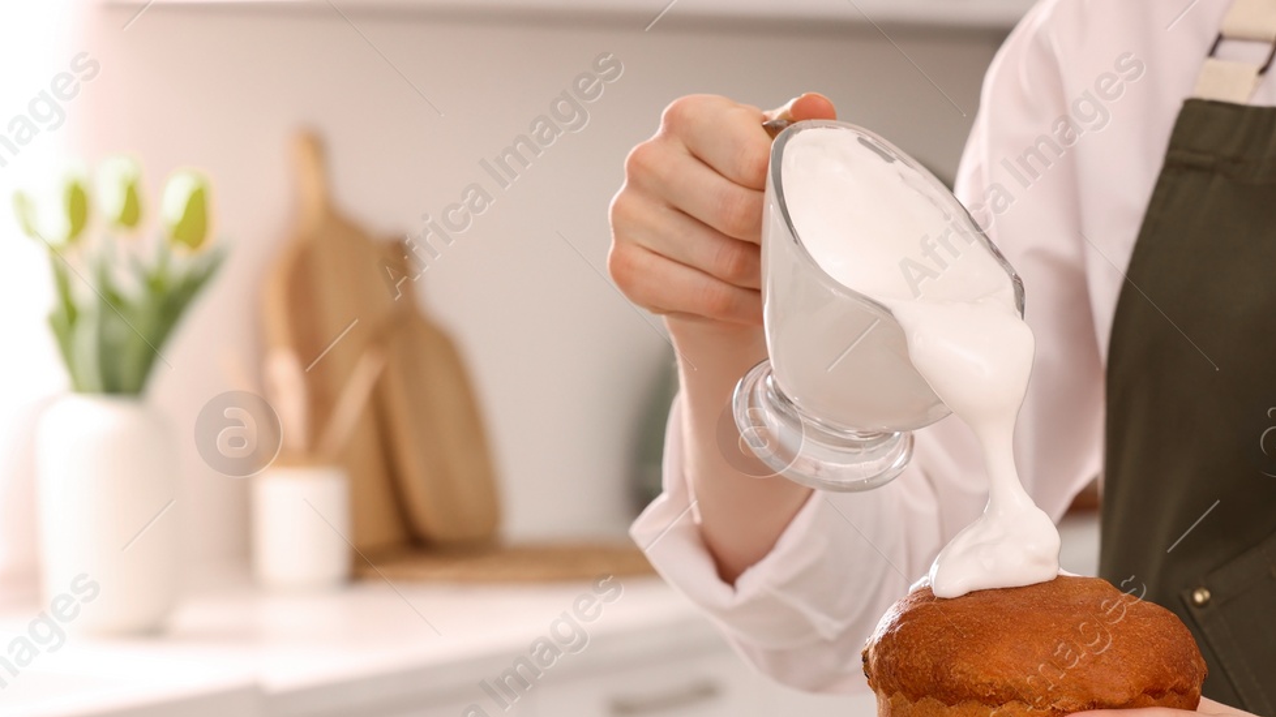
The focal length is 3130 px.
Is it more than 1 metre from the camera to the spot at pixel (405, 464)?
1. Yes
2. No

1.

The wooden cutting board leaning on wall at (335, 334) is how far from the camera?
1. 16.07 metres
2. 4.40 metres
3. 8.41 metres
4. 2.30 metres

4.

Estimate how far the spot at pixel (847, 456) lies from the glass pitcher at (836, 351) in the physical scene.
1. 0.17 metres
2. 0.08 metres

2.

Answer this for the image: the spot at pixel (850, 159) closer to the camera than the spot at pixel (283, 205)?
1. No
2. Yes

2.

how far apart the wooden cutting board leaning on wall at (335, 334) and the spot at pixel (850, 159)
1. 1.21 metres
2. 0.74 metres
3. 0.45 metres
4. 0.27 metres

1.

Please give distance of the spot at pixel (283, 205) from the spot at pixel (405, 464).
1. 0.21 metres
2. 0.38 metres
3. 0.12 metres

1.

